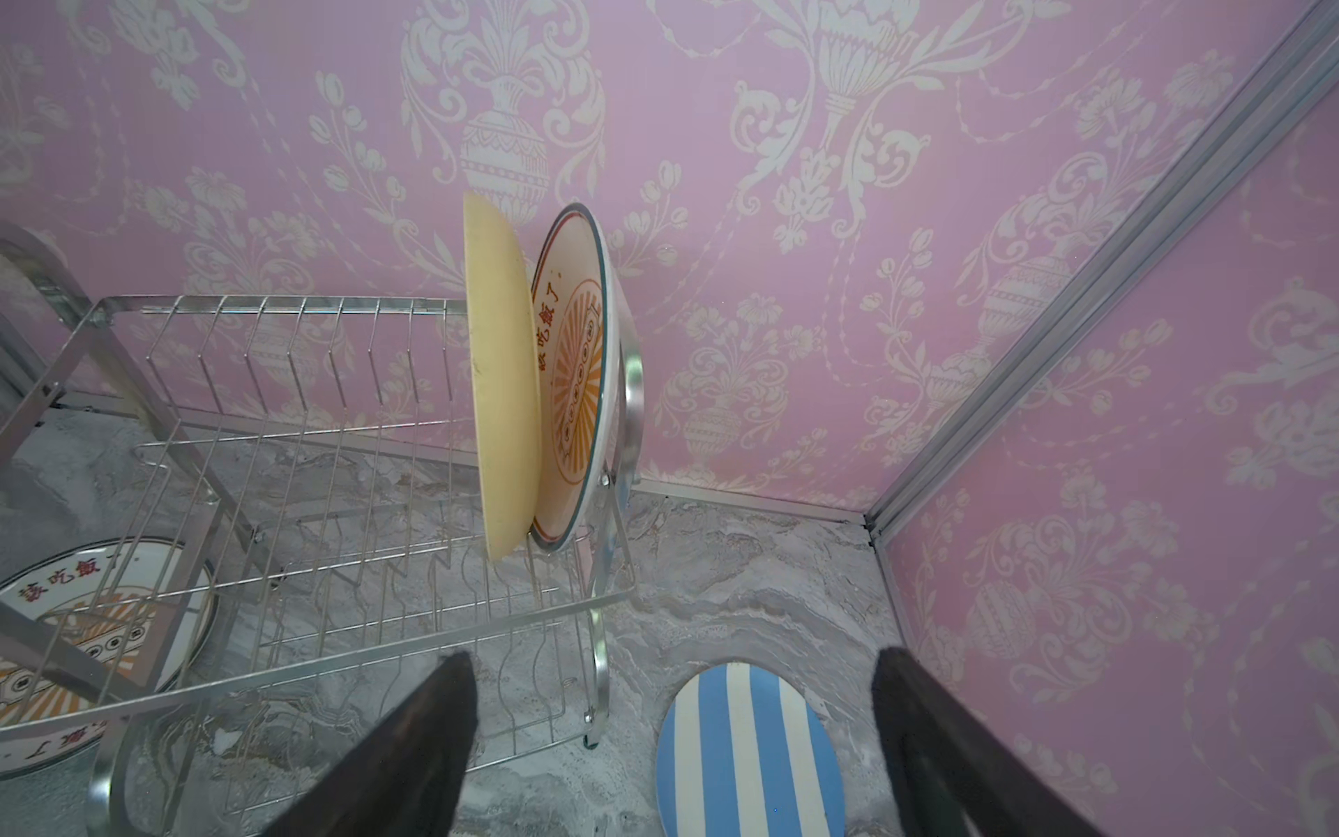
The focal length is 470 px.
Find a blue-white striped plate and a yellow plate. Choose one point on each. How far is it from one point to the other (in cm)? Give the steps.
Blue-white striped plate: pixel (746, 757), depth ~ 50.5 cm
Yellow plate: pixel (504, 367), depth ~ 19.9 cm
Offset across the image ~ 39.5 cm
Depth offset = 50.5 - 19.9 = 30.6 cm
Distance = sqrt(offset across the image**2 + depth offset**2) = sqrt(39.5**2 + 30.6**2) = 50.0 cm
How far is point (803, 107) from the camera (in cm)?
40.3
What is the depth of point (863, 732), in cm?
55.1
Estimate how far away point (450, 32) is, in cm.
37.3
